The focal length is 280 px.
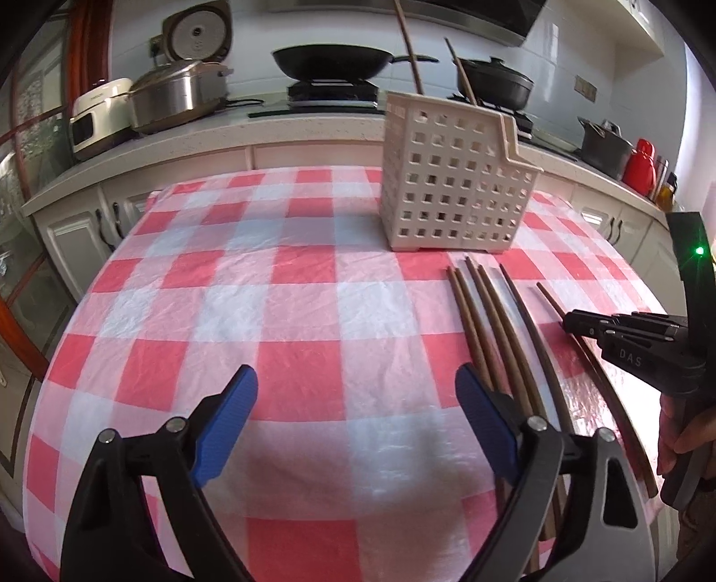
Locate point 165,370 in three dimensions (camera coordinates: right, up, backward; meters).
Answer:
(-0.135, -0.053, -0.156)

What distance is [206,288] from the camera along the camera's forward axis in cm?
21.7

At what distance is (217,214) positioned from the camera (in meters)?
0.315

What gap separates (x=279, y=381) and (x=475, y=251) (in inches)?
9.18

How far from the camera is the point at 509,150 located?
243mm

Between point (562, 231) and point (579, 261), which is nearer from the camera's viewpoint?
point (579, 261)

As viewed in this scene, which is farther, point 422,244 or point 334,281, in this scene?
point 422,244

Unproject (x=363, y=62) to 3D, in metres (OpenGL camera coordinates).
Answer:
(0.015, 0.530, -0.466)

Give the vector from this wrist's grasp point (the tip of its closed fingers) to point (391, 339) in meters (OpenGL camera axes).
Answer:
(0.024, 0.004, -0.060)

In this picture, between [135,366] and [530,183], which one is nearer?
[135,366]

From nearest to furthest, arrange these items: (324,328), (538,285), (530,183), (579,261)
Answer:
(324,328)
(530,183)
(538,285)
(579,261)

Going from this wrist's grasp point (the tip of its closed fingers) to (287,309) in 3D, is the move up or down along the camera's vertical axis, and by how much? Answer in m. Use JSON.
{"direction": "up", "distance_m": 0.024}

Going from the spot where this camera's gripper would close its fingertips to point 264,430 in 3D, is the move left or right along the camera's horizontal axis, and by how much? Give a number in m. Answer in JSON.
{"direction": "left", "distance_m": 0.052}

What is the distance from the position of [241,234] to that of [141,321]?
14.4cm

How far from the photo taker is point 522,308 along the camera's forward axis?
21.3cm

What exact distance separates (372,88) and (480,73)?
30.3 cm

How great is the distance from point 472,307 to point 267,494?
0.649ft

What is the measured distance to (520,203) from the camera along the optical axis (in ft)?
0.760

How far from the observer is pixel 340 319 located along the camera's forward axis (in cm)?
20.1

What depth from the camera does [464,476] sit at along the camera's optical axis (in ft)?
0.398

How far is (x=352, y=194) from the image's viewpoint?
362 millimetres

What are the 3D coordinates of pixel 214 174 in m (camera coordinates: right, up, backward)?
(-0.262, 0.221, -0.426)

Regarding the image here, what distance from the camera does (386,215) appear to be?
27.0 centimetres

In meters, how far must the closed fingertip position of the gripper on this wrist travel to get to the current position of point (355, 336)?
0.061

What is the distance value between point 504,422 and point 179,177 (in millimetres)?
578

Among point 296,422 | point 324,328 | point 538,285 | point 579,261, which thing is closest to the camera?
point 296,422
